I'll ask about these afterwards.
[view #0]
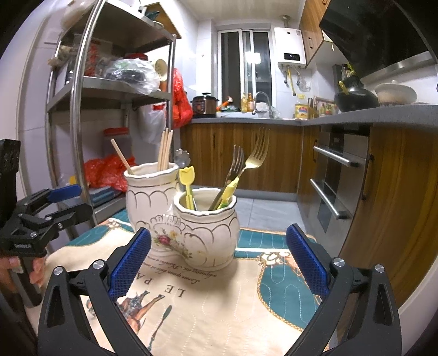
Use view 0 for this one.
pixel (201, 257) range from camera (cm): 19.3
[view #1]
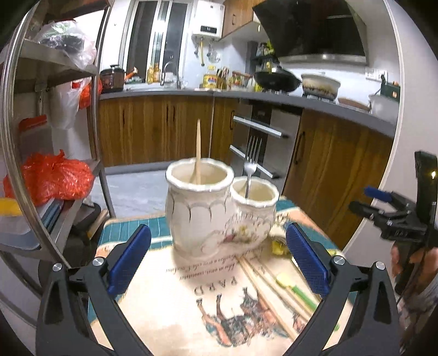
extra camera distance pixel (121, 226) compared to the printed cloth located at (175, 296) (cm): 9.0
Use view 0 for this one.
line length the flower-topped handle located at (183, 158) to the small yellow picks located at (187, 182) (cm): 3.7
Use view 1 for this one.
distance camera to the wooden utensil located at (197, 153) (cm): 23.6
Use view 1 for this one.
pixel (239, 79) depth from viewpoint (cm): 163.4
